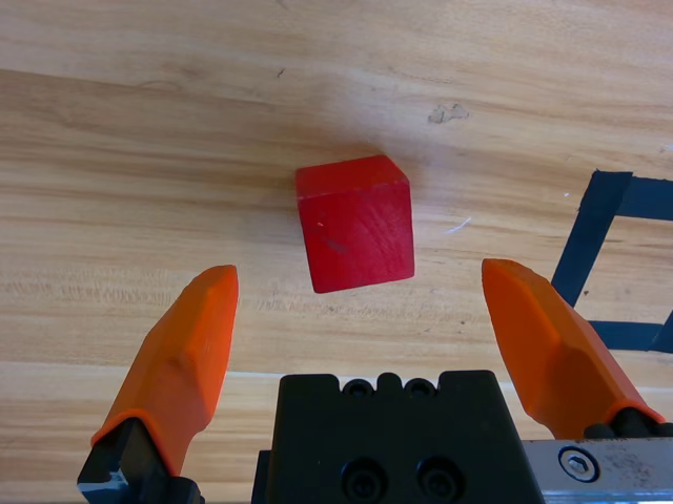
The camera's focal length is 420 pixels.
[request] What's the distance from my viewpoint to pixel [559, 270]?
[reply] 21.4 centimetres
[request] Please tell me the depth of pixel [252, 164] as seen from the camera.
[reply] 17.6 centimetres
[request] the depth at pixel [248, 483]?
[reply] 26.4 centimetres
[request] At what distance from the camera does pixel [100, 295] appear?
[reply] 19.6 centimetres
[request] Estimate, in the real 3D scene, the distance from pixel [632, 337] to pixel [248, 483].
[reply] 25.2 centimetres
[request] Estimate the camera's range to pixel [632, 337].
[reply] 24.0 centimetres
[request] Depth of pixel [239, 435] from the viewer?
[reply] 24.5 centimetres
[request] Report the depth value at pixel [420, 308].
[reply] 21.7 centimetres
